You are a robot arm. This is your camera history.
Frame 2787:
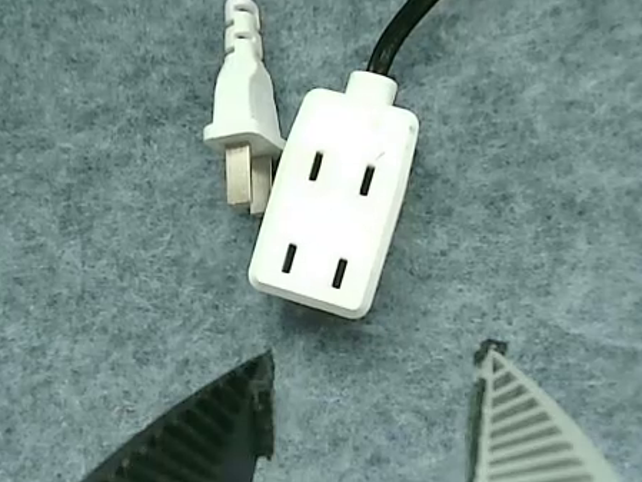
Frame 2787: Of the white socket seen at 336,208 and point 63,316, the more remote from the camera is point 63,316.
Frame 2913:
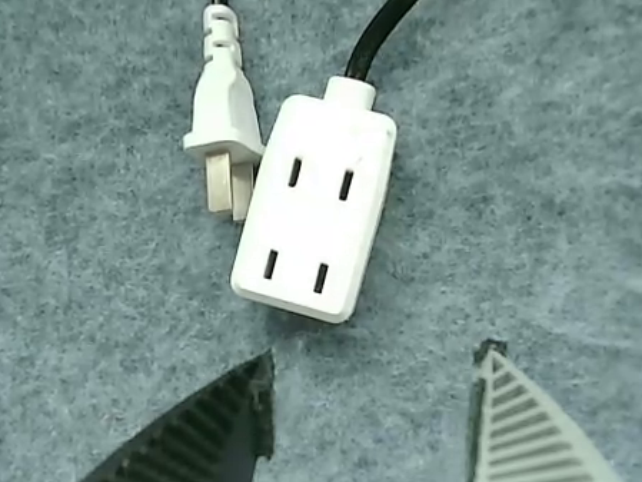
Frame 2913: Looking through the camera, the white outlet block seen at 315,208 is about 0.15 m away.
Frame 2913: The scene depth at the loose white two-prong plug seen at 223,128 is 0.15 m.
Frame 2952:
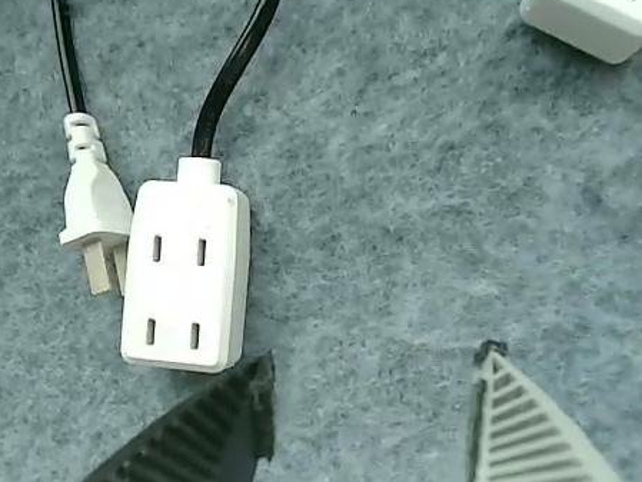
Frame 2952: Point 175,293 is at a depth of 0.16 m.
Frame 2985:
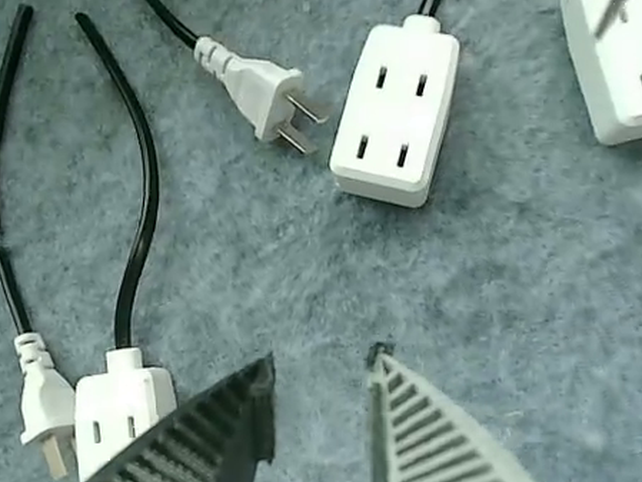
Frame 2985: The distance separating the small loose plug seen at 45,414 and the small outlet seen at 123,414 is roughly 0.03 m.
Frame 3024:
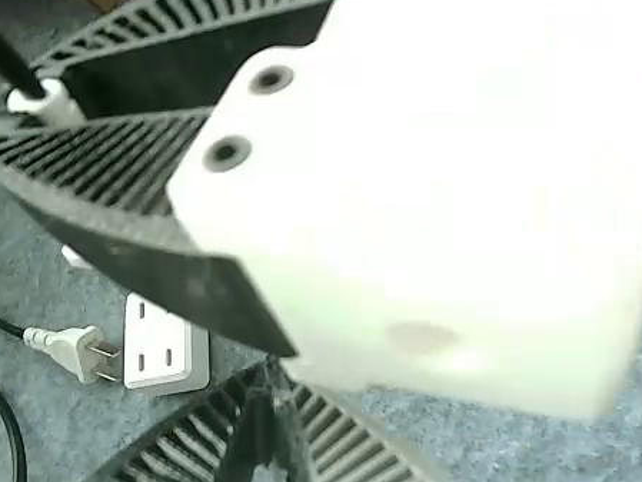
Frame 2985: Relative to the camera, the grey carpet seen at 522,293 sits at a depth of 0.20 m.
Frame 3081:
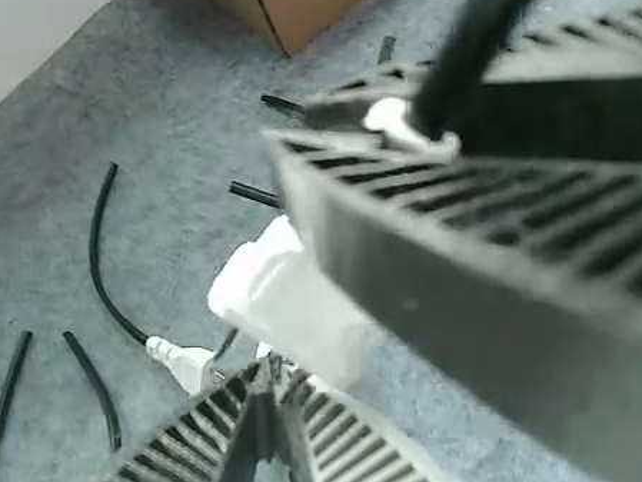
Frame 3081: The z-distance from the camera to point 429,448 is 0.23 m.
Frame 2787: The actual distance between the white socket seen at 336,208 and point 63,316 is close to 0.09 m.
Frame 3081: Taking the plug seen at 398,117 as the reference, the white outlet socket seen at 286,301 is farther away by 0.03 m.
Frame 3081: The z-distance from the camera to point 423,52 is 0.33 m.
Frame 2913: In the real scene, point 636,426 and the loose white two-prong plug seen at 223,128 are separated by 0.12 m, point to point.
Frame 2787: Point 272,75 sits 0.17 m from the camera.
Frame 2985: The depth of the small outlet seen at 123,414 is 0.20 m.
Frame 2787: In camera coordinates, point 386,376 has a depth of 0.16 m.
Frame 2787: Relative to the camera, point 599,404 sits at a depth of 0.16 m.
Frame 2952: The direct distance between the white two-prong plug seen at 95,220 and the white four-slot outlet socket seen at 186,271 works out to 0.03 m.
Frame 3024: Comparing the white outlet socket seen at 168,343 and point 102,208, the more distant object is the white outlet socket seen at 168,343.
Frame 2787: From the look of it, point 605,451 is 0.16 m from the camera.
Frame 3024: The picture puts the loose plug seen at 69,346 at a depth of 0.26 m.
